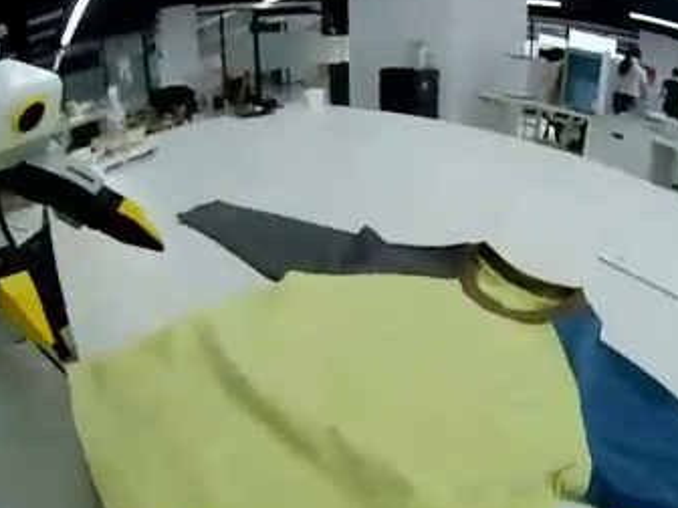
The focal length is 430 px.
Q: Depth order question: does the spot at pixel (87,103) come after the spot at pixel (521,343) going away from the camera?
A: yes
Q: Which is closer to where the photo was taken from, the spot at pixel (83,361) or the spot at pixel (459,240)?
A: The spot at pixel (83,361), it seems.
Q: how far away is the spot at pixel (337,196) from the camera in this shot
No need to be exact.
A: I'd estimate 694 mm.
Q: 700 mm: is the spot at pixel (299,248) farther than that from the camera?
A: no
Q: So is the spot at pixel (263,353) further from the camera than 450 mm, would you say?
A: no
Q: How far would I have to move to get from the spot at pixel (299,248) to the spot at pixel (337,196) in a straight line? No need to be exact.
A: The distance is about 198 mm.
